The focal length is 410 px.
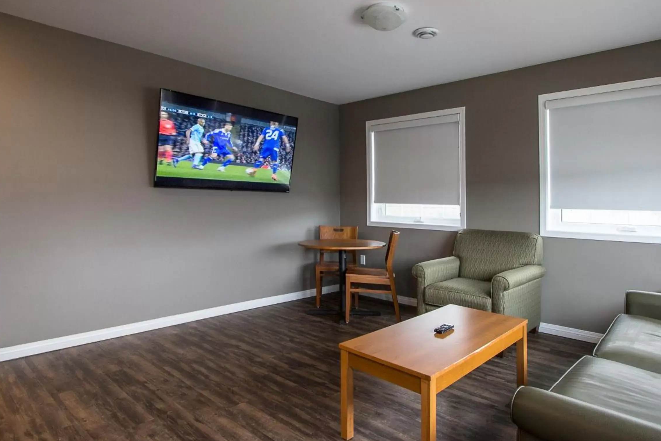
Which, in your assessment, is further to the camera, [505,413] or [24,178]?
[24,178]

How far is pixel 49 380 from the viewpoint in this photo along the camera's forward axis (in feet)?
9.52

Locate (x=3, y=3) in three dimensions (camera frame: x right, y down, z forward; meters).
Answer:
(-2.25, -1.51, 2.90)

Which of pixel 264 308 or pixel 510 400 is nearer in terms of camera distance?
pixel 510 400

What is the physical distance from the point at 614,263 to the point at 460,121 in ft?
6.70

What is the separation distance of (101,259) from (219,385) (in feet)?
5.51

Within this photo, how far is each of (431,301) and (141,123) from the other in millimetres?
3102

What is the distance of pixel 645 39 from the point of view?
10.2ft

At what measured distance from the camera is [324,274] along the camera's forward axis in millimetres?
4733

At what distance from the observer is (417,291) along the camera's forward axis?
3.67 meters

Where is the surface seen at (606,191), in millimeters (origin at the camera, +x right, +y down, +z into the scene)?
(2446, -254, 3459)

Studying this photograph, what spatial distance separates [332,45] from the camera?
3454 mm

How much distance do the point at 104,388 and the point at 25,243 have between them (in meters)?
1.36

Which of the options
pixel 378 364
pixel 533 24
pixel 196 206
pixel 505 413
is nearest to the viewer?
pixel 378 364

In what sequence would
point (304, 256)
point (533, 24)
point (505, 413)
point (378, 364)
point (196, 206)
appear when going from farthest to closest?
point (304, 256) → point (196, 206) → point (533, 24) → point (505, 413) → point (378, 364)

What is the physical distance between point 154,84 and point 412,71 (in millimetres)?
2513

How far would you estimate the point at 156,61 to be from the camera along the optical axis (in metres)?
3.89

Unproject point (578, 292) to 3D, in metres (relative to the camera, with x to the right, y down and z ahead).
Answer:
(2.27, 0.65, 3.61)

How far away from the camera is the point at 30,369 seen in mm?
3087

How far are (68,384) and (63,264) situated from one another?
1.04 m

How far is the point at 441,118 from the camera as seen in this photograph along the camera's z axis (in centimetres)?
455

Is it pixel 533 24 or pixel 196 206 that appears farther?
pixel 196 206

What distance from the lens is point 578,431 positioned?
1186 mm
